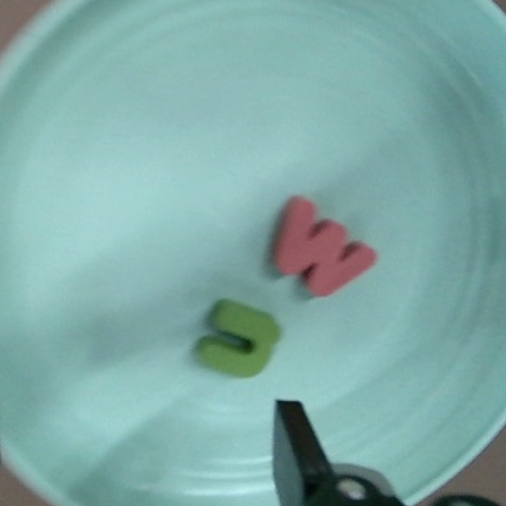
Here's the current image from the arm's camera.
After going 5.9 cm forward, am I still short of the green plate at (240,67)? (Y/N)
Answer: N.
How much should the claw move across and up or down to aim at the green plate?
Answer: 3.1 cm to the right and 10.3 cm up.
